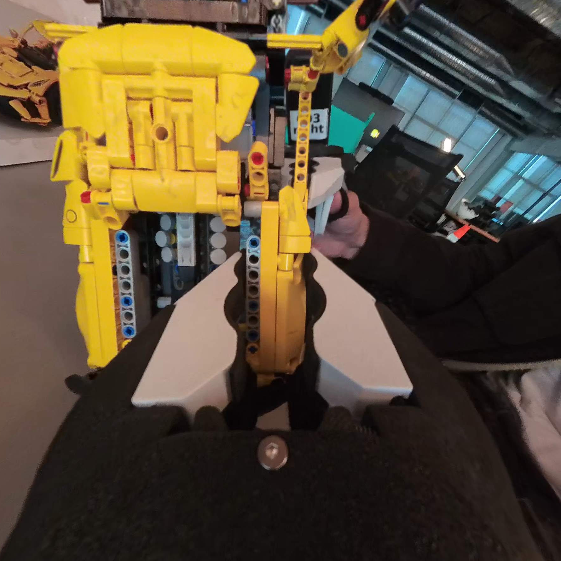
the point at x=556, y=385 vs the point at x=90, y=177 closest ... The point at x=90, y=177
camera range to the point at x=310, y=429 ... 18.3 centimetres
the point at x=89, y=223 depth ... 11.4 centimetres
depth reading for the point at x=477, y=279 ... 37.7 centimetres
